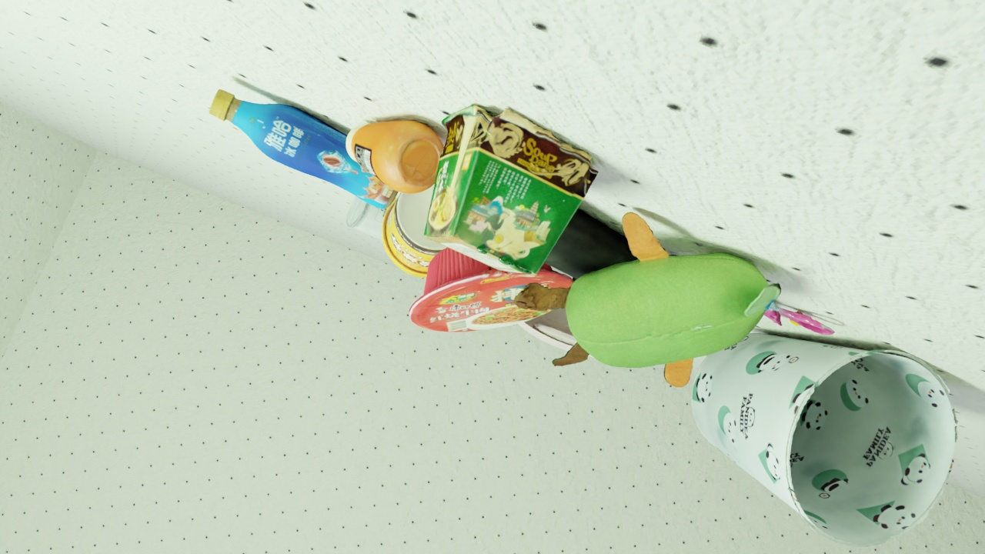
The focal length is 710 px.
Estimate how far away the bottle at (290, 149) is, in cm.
79.6
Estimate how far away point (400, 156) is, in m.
0.66
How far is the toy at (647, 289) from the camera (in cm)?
70.4
